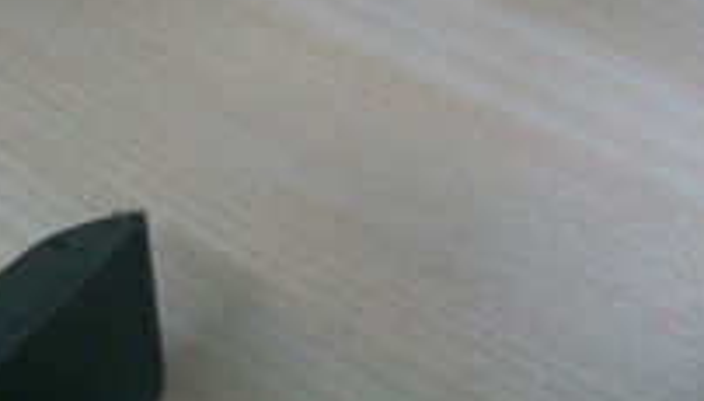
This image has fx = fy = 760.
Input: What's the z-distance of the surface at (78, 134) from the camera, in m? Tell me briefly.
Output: From where the picture was taken, the surface at (78, 134) is about 0.121 m away.
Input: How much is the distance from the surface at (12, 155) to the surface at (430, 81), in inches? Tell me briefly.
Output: A string stretched from the surface at (12, 155) to the surface at (430, 81) would measure 2.5 in.
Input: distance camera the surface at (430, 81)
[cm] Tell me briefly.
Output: From where the picture was taken, the surface at (430, 81) is about 11.9 cm away.
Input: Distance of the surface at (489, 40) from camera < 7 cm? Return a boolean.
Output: false
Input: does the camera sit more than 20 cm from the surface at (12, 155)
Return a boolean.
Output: false
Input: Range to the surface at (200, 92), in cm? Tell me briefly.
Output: The camera is separated from the surface at (200, 92) by 12.2 cm.
